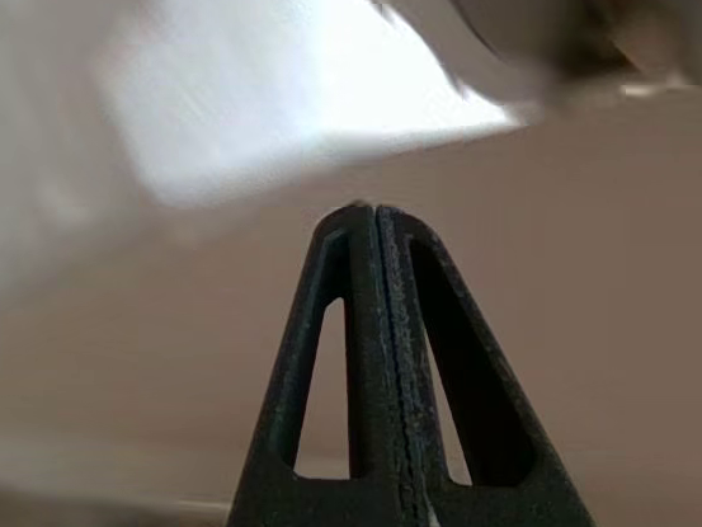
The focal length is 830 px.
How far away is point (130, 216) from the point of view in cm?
53.2

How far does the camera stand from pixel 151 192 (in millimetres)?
545

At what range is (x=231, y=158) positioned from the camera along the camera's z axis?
2.014ft

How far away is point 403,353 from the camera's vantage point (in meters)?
0.100

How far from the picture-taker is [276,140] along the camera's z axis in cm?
65.9
